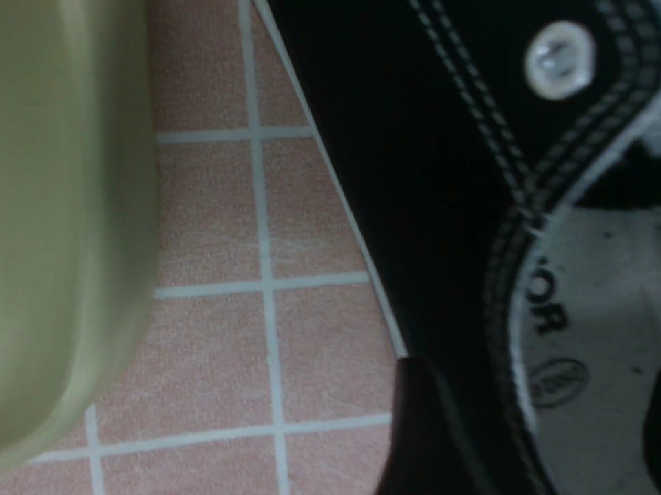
Query: From the camera's point of view, how much farther is the point at (250, 262) than the point at (78, 93) (inches)?
Result: 1.7 inches
Query: From the camera's point of view, how much farther is the point at (329, 271) than the point at (100, 330) (inches)?
Result: 1.3 inches
Query: From the camera's point of view, how much farther is the point at (304, 265) than the point at (38, 211) (inches)?
Result: 1.2 inches
Query: Now find how far the point at (250, 262) is from the point at (329, 271). Use inches.
Result: 0.8 inches
Query: What's the length of the vector from the point at (100, 330) to the point at (78, 93) (inches)?
Result: 1.9 inches
Query: Can you tell how far the point at (202, 180) is from the camera (inches)?
Result: 6.3 inches
Query: distance from the point at (38, 211) to the point at (202, 180) (inches)?
Result: 1.6 inches
